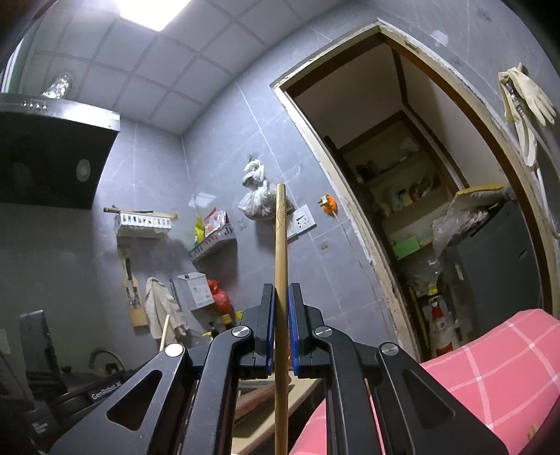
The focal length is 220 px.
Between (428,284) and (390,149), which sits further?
(390,149)

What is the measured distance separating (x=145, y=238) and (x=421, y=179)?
7.042 ft

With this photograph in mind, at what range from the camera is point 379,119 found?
1761 mm

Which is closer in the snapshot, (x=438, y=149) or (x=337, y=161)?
(x=337, y=161)

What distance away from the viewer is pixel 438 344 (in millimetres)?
1119

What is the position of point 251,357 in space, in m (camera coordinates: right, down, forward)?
(-0.010, 0.045, 0.068)

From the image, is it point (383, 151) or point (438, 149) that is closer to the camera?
point (438, 149)

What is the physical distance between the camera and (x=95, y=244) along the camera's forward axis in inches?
25.37

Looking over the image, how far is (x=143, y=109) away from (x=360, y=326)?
5.553ft

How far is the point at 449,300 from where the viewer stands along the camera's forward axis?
3.843 ft

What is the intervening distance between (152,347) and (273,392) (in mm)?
542

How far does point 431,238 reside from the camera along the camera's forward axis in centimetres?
154.5

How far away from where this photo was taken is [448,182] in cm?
140.4

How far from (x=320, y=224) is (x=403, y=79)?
4.893 ft

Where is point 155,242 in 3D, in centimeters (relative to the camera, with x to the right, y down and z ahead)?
(-57.9, 4.2, 90.3)

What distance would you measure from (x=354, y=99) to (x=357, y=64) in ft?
1.395

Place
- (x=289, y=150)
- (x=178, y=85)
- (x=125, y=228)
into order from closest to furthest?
(x=125, y=228) → (x=289, y=150) → (x=178, y=85)

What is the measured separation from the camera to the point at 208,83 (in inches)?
43.00

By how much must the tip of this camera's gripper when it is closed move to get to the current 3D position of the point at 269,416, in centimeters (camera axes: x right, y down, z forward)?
(-2.1, 37.8, 22.8)

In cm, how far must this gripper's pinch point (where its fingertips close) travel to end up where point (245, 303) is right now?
89.0

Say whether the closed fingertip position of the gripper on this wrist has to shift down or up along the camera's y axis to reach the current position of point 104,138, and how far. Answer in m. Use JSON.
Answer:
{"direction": "up", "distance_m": 0.323}

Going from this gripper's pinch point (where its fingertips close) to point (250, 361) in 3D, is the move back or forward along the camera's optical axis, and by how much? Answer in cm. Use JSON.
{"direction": "back", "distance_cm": 6.3}

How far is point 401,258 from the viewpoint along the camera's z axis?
1.579 meters

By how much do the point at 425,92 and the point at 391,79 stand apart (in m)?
0.464

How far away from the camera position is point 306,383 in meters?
0.494

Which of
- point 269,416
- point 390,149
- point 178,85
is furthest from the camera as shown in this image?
point 390,149

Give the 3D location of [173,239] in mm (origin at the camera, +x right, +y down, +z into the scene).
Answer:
(-528, 28, 995)
